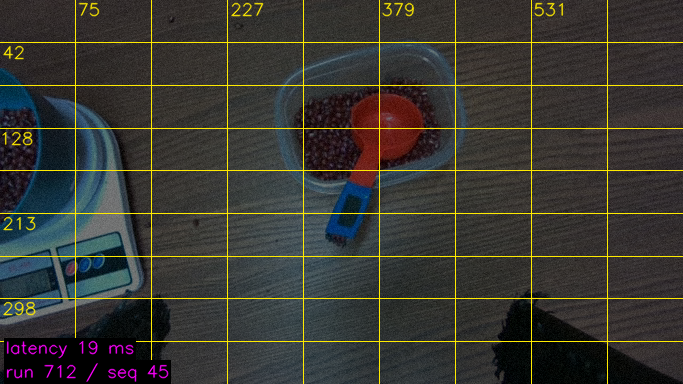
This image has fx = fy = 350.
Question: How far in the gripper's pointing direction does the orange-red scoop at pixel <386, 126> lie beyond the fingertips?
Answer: The orange-red scoop at pixel <386, 126>: 0.261 m.

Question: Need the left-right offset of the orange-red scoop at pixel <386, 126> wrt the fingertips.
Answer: It's 0.045 m right.

